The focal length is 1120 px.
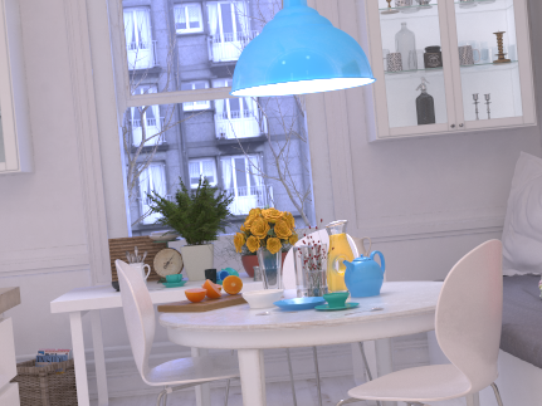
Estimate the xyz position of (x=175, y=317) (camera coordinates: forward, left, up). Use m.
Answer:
(3.80, 0.33, -0.39)

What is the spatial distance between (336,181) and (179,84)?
40.2 inches

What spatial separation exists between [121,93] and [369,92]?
1.38 meters

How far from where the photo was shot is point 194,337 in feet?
11.7

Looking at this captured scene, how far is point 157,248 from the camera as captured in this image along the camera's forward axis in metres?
5.71

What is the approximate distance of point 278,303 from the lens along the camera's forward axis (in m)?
3.78

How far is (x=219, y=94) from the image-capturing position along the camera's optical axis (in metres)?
6.15

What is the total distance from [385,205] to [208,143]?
139 inches

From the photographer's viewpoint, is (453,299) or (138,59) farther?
(138,59)

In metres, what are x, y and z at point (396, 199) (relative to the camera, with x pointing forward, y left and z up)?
(6.05, -0.68, 0.02)

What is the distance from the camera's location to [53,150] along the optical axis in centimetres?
599

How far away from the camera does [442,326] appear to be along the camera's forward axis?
2925 millimetres

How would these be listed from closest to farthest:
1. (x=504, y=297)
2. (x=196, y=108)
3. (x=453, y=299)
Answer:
(x=453, y=299) → (x=504, y=297) → (x=196, y=108)

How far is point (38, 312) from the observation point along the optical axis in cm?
600

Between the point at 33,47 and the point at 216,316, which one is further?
the point at 33,47

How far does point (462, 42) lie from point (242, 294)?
92.8 inches

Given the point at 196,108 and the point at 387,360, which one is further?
the point at 196,108

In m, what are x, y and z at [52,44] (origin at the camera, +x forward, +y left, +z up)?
(5.99, 1.17, 0.85)

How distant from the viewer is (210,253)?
543 centimetres

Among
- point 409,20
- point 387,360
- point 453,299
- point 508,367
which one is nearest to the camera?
point 453,299

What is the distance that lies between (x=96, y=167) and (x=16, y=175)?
0.42 metres

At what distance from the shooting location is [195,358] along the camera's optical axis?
403cm

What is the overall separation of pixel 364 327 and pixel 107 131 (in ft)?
9.86
